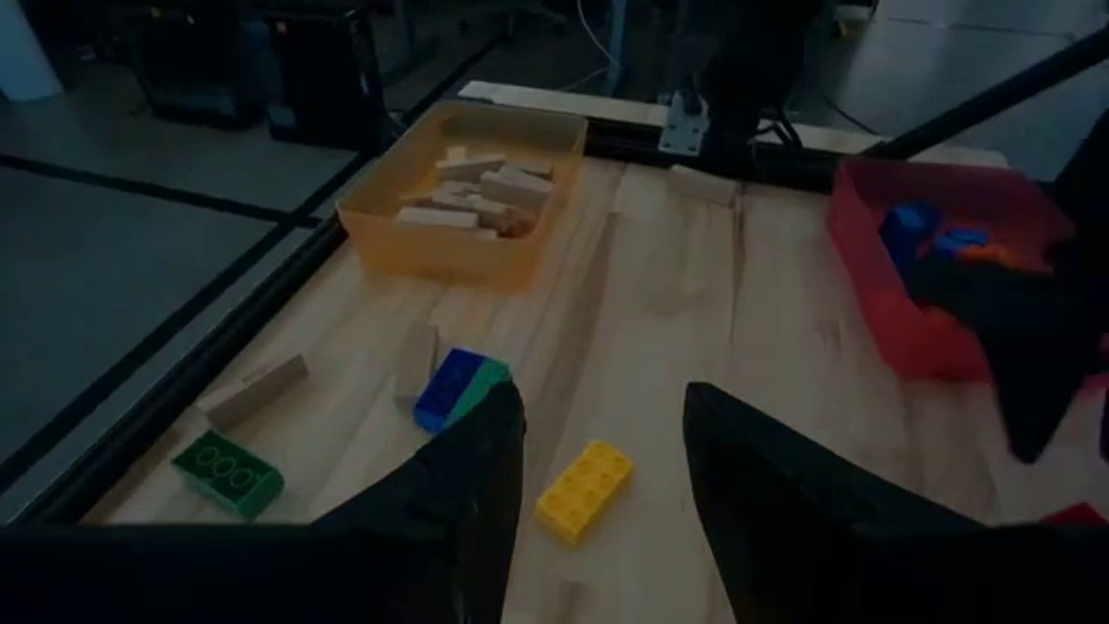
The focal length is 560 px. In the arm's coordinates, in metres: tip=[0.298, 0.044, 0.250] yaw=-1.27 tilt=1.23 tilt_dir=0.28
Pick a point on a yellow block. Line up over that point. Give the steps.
Yellow block: pixel (586, 489)
Spot straight below the gripper: below the image
Offset right in the image ≈ 0.016 m
Offset up in the image ≈ 0.131 m
Image right, in the arm's axes = (cos(yaw), sin(yaw)) = (cos(-1.27), sin(-1.27)) = (0.296, -0.955)
Image up, in the arm's axes = (-sin(yaw), cos(yaw)) = (0.955, 0.296)
Move = offset right * image right + offset up * image up = 0.016 * (0.296, -0.955) + 0.131 * (0.955, 0.296) = (0.130, 0.023) m
Goal = tip + move = (0.298, 0.044) + (0.130, 0.023) = (0.428, 0.067) m
Length of the move = sqrt(0.130^2 + 0.023^2) = 0.132 m
Already lined up (within 0.02 m)? 0.132 >= 0.02, so no
